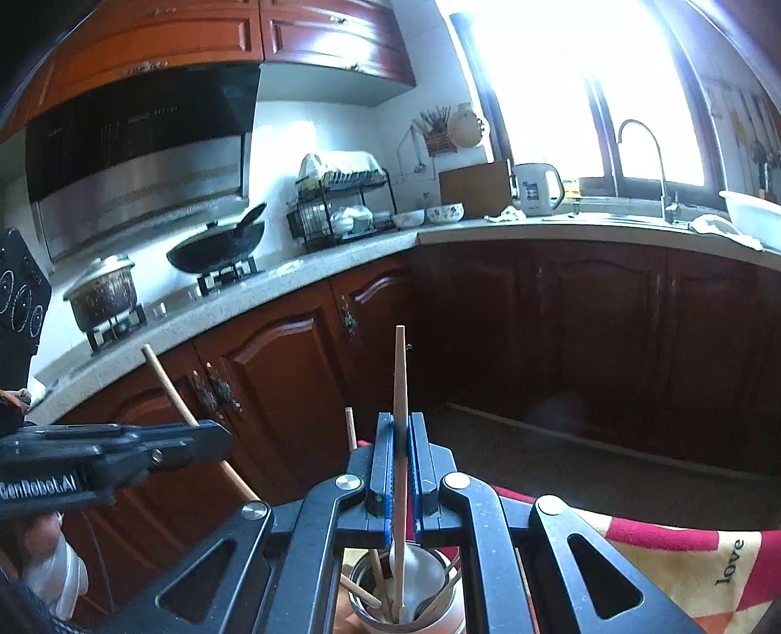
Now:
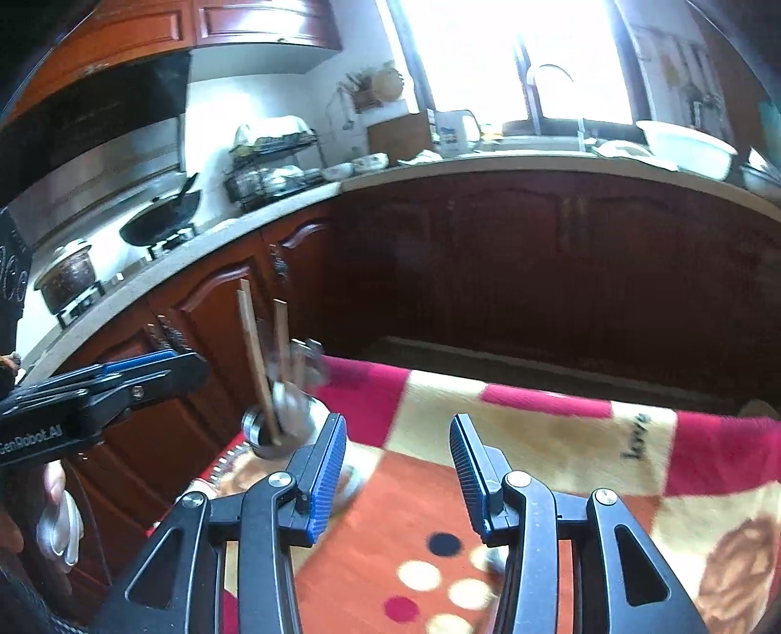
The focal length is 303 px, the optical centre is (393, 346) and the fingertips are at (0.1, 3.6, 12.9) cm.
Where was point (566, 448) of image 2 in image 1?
[674, 579]
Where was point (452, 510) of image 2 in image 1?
out of view
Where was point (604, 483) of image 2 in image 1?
[696, 607]
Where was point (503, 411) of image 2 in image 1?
[628, 548]
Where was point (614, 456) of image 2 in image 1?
[710, 582]
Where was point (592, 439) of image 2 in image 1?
[696, 569]
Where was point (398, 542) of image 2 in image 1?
out of view
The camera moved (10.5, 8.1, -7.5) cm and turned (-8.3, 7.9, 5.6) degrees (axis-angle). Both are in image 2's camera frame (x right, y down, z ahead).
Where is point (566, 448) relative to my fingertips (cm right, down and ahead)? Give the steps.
Match in image 1: (674, 579)
Lens distortion: too large to triangulate
Depth: about 27.1 cm
Right of the camera: about 18.5 cm
Down from the camera: about 10.9 cm
Offset = (right, down, depth) - fingertips = (18.5, 10.9, 27.1) - (0.1, 3.6, 12.9) = (18.4, 7.3, 14.2) cm
Between the fingers? no
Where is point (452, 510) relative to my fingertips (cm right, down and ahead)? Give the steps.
Match in image 1: out of view, so can't triangulate
Depth: about 27.8 cm
Right of the camera: about 6.2 cm
Down from the camera: about 17.2 cm
Offset = (right, down, depth) - fingertips = (6.2, 17.2, 27.8) - (0.1, 3.6, 12.9) = (6.1, 13.6, 14.9) cm
Between the fingers? no
